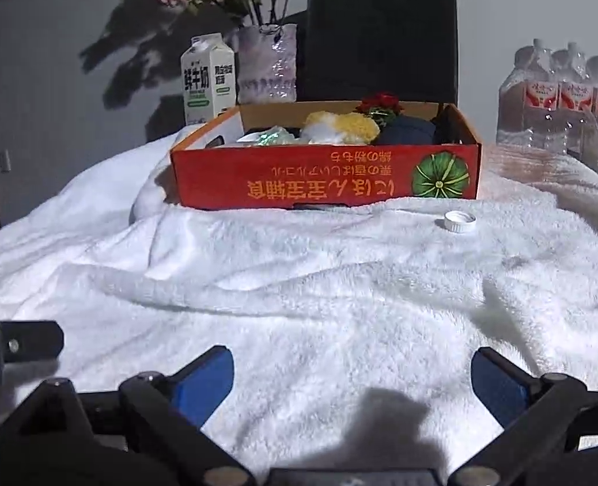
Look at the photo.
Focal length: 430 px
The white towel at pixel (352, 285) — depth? about 25.9 centimetres
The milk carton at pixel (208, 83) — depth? about 70.3 centimetres
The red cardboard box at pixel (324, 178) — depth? about 42.6 centimetres
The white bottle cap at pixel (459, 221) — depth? about 37.6 centimetres
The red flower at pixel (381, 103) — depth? about 53.3 centimetres
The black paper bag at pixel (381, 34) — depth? about 61.6 centimetres
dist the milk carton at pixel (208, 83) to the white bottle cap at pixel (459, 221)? about 51.8 centimetres
